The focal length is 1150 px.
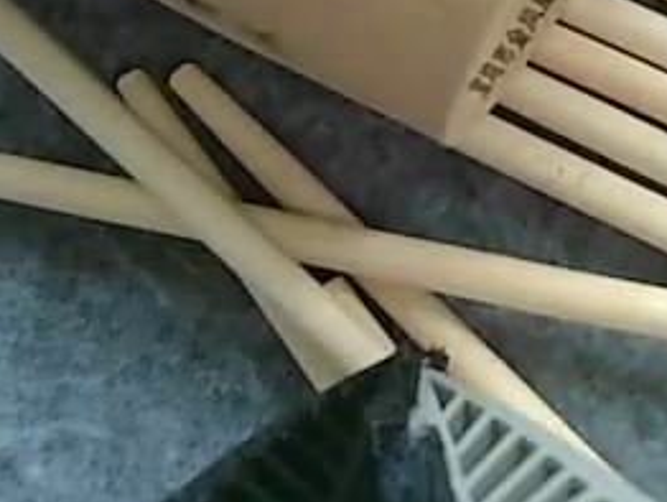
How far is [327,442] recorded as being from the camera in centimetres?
11.4

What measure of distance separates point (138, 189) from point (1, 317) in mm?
26

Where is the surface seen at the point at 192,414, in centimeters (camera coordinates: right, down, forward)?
(-1.7, 2.0, 14.3)

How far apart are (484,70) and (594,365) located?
37mm

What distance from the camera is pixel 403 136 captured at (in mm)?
142

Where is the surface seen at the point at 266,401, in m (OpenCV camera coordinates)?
(-0.008, 0.018, 0.142)

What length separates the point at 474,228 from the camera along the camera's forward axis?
0.139m

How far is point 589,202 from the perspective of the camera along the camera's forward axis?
13.2 cm

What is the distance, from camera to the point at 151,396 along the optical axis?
14.4cm

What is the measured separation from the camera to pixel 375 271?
133 millimetres

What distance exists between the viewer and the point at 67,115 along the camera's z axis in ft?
0.489

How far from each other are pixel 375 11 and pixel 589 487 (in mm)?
45

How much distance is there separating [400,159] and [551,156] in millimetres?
19

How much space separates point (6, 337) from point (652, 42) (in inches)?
3.43

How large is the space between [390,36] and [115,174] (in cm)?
6.1

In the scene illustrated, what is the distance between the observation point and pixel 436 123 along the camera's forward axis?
4.05 inches

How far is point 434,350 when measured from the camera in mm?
135

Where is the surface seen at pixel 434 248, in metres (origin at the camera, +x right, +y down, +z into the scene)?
(0.012, 0.000, 0.132)
